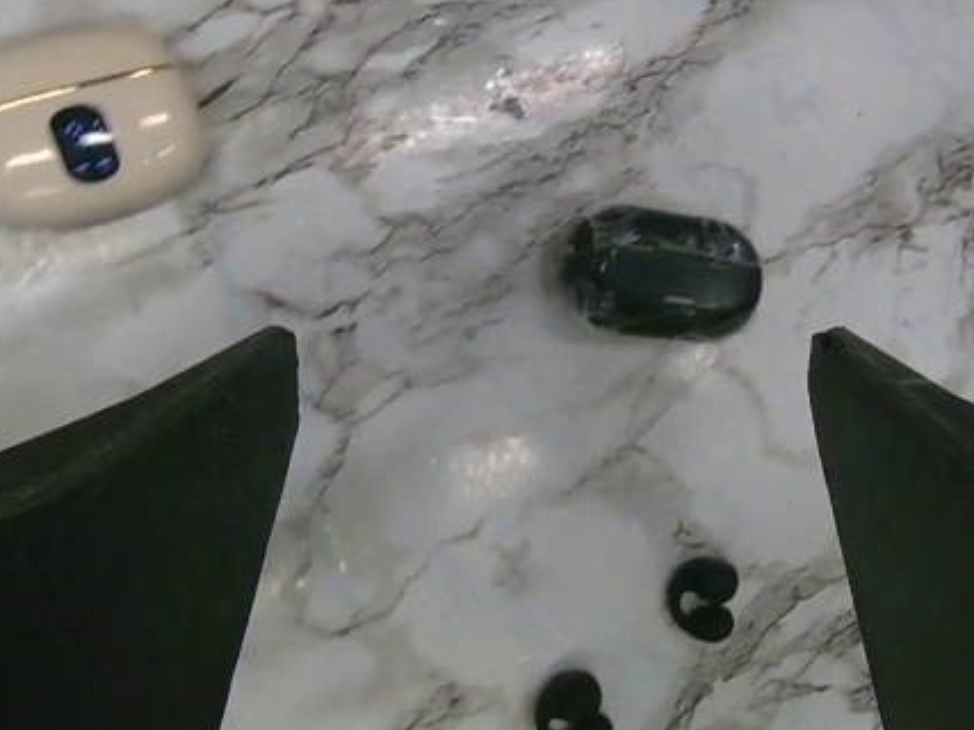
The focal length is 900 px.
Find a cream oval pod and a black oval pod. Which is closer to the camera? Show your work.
Cream oval pod: at (71, 124), depth: about 21.0 cm
Black oval pod: at (644, 272), depth: about 26.6 cm
Compare the depths: 21.0 < 26.6
Answer: cream oval pod
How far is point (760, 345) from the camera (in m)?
0.310
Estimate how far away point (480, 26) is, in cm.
27.5
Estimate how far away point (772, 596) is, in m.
0.308
